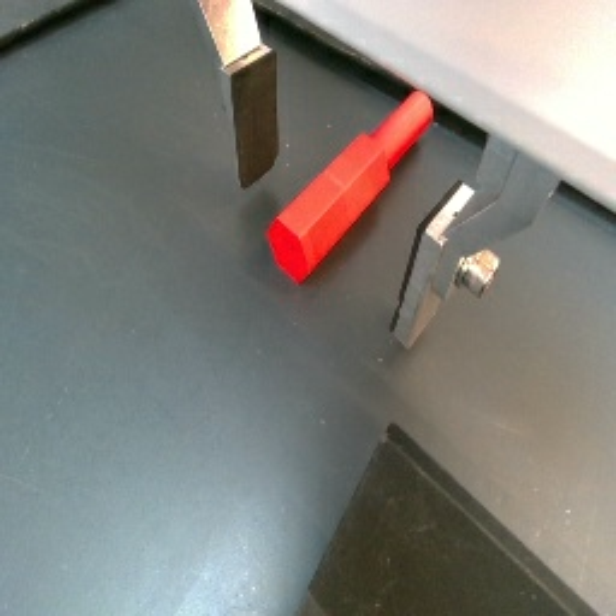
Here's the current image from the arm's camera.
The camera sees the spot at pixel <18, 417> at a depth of 12.3cm.
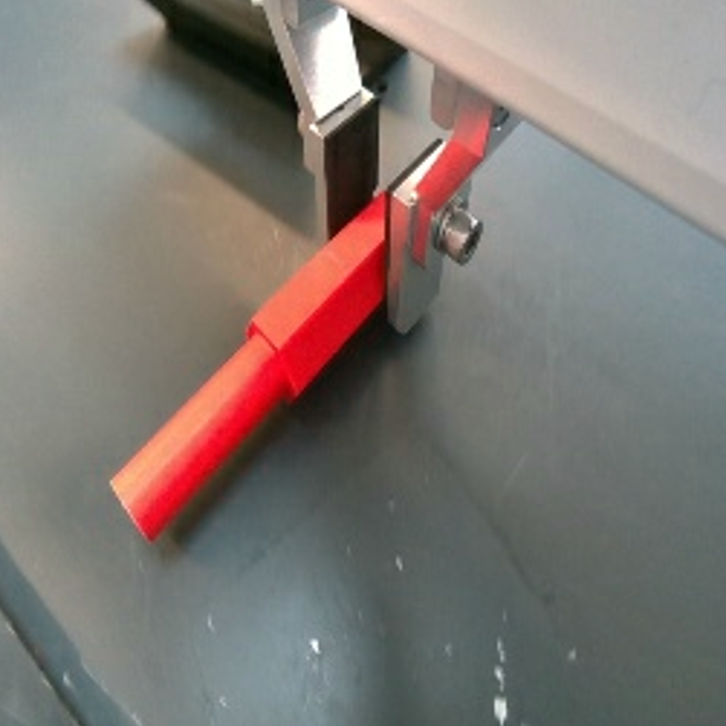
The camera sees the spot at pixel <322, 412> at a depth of 13.6cm.
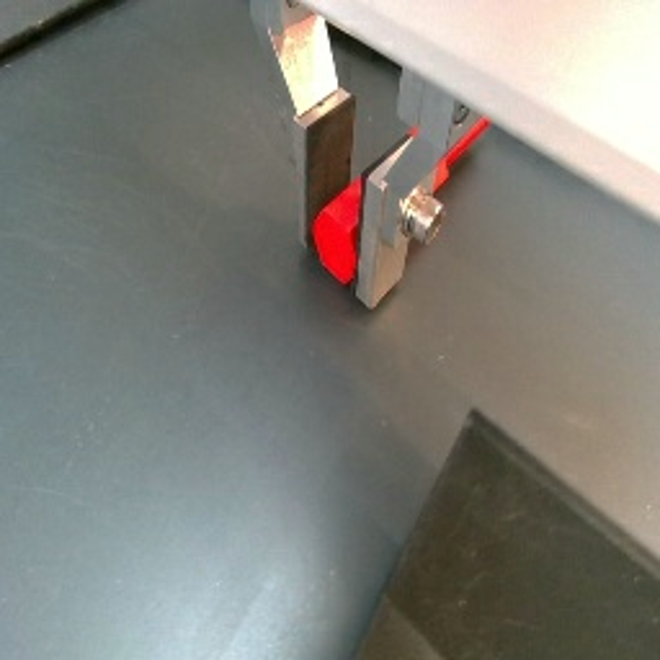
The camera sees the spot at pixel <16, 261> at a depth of 15.3cm.
